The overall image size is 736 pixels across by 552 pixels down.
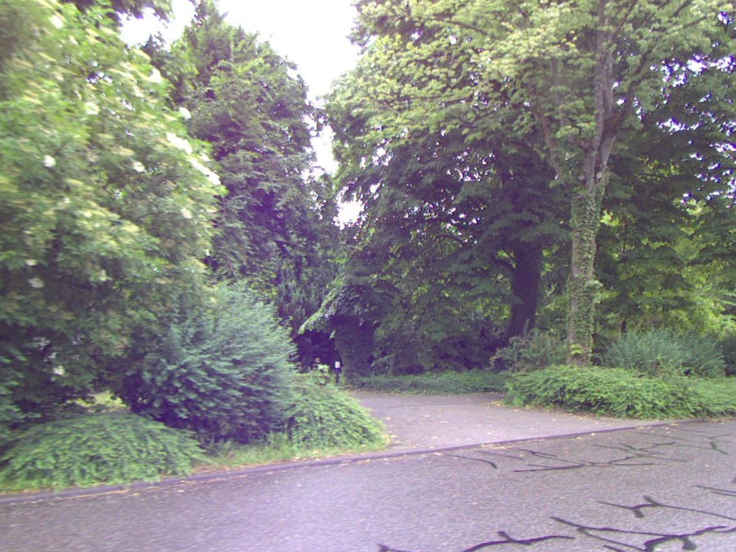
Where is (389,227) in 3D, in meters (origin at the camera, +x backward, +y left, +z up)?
(-18.39, -0.54, 1.33)

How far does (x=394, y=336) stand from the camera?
24.7 meters

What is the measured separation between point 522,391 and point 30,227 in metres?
11.9

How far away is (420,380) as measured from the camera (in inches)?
671

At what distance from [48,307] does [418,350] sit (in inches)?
852

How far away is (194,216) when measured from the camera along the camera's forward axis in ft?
23.3

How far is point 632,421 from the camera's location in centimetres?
1172

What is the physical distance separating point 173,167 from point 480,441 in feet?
18.0

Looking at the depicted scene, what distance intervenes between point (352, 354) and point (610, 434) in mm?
10750

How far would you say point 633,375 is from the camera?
13446 millimetres

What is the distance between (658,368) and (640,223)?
465 cm

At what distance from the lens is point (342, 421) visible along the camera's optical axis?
345 inches

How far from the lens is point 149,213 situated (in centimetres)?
762

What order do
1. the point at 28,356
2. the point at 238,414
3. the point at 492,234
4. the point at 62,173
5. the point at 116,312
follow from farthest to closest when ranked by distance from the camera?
the point at 492,234 → the point at 238,414 → the point at 116,312 → the point at 28,356 → the point at 62,173

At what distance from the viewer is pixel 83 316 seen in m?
6.59

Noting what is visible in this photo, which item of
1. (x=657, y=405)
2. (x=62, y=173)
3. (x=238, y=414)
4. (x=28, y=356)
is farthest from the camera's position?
(x=657, y=405)

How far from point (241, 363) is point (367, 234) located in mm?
14227

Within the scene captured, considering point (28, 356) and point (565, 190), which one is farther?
point (565, 190)

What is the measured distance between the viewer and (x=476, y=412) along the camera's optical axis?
39.3 ft

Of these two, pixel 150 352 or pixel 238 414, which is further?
pixel 238 414

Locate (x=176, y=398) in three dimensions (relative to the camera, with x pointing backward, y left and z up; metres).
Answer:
(-7.21, 2.29, -1.40)

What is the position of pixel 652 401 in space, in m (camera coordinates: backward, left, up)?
(-13.08, -5.52, -2.40)

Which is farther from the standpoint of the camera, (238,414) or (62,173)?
(238,414)
